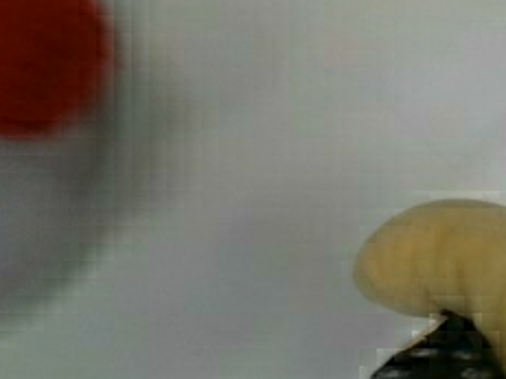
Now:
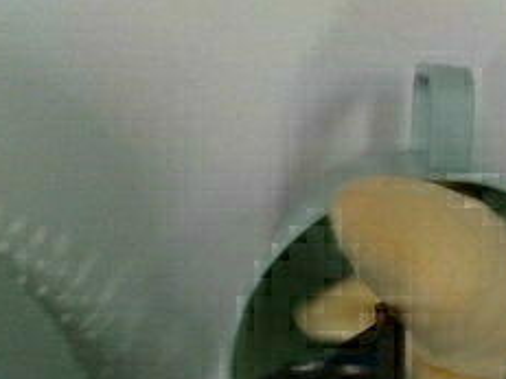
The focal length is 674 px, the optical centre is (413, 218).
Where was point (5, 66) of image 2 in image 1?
out of view
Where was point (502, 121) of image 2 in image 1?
out of view
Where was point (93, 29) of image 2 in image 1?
out of view
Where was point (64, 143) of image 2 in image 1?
out of view
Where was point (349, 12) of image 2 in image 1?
out of view
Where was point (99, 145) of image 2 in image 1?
out of view
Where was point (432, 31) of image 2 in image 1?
out of view
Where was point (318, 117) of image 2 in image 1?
out of view
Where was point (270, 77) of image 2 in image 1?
out of view
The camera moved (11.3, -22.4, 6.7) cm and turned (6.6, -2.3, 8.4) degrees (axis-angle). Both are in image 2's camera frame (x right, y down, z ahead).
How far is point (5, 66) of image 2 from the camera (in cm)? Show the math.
Same point in image 1: out of view, so can't triangulate
Depth by eye ~ 25.9 cm
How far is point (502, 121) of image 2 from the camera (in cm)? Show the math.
Same point in image 1: out of view, so can't triangulate
Depth by eye ~ 26.8 cm
